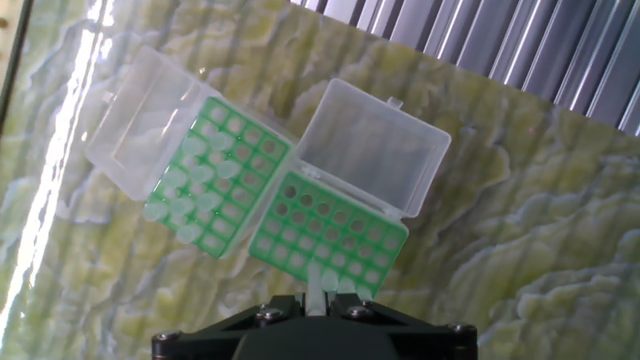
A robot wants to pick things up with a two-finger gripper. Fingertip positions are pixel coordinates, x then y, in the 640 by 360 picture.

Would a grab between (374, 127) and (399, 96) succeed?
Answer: Yes

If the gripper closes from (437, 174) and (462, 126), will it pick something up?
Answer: No

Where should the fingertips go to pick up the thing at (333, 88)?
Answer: [[379, 127], [397, 98]]

